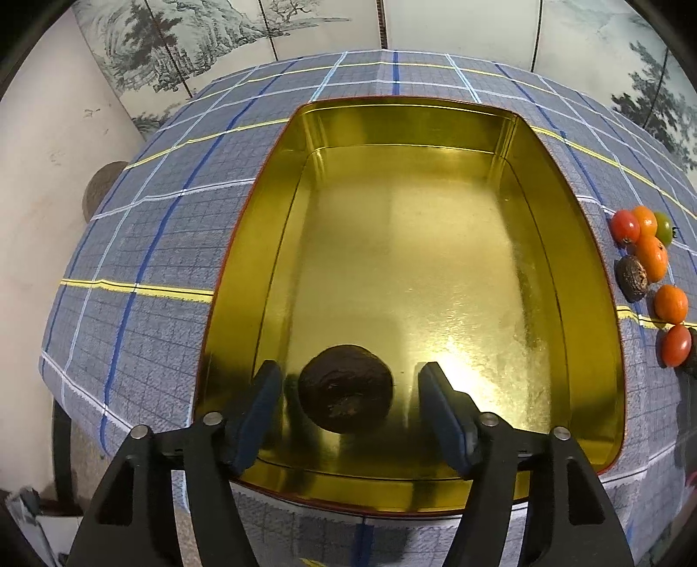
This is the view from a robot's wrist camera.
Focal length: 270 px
The range from the camera to the spot at x=183, y=350 is 5.7in.
The spot at x=404, y=425 lies at a distance from the spot at x=294, y=445 of about 2.1in.
Measured point to point, the spot at x=348, y=137 and the spot at x=543, y=257 are 6.8in apart.
The distance between the camera and the spot at x=294, y=445 comes out to 4.5in.
The spot at x=183, y=350 lies at a distance from the spot at x=269, y=193 of about 4.4in.
